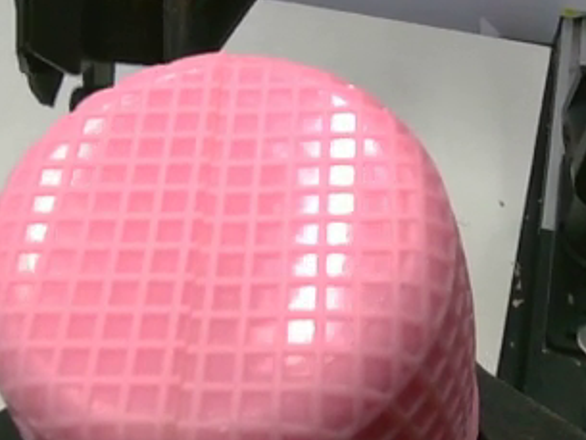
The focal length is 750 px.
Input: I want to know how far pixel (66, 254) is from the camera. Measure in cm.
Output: 6.6
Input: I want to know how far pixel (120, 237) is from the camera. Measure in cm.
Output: 6.7
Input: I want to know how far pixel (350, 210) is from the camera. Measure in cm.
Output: 6.7
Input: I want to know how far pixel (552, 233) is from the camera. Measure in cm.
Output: 58.1
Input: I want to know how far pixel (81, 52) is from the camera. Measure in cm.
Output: 29.0
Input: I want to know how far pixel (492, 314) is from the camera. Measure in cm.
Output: 53.6
